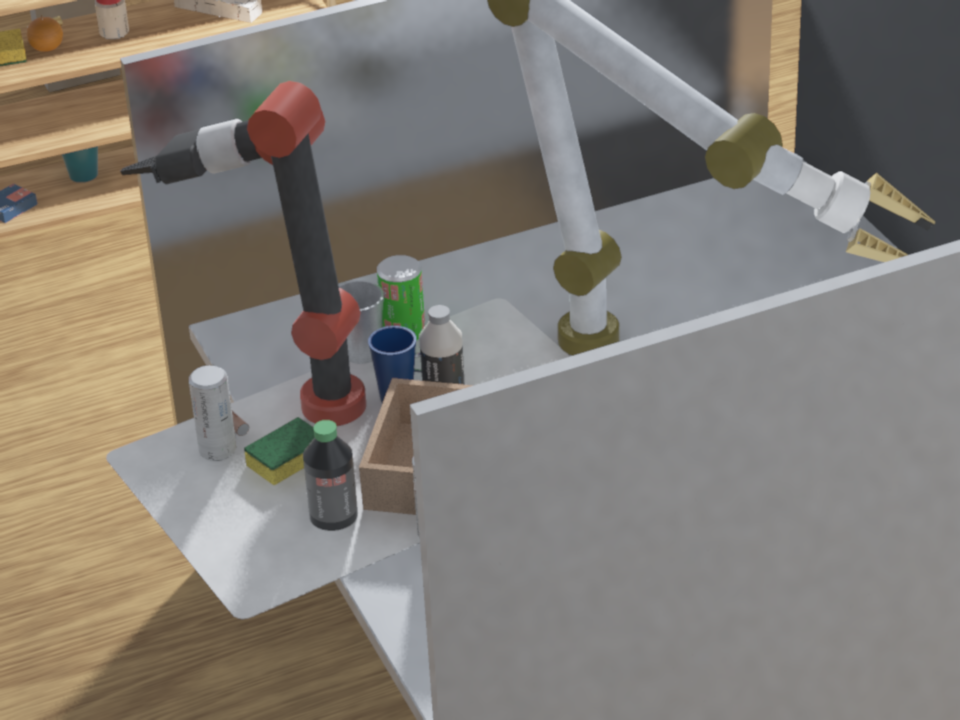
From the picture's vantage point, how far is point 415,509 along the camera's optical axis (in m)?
3.244

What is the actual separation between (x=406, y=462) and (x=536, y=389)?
75.2 cm

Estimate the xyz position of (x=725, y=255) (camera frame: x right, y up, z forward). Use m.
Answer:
(0.382, 0.163, 3.721)

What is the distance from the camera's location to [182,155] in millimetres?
3247

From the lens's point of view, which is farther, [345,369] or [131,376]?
[131,376]

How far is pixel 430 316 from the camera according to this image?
3375mm

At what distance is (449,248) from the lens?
3.928 metres

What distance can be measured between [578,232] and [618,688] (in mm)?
754

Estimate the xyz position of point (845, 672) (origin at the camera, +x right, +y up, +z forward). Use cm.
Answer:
(47.5, -40.6, 310.6)

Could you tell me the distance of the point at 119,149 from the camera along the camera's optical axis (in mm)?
5197

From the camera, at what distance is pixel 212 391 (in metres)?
3.283

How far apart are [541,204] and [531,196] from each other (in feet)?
0.090

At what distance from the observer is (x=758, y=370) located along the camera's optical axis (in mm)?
2737

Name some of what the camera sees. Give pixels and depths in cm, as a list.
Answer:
- bottle (441,348): 338.3 cm
- can (212,413): 330.5 cm

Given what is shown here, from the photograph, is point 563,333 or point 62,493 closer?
point 563,333

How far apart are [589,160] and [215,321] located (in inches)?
28.19

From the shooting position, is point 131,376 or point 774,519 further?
point 131,376

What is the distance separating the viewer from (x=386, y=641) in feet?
10.025
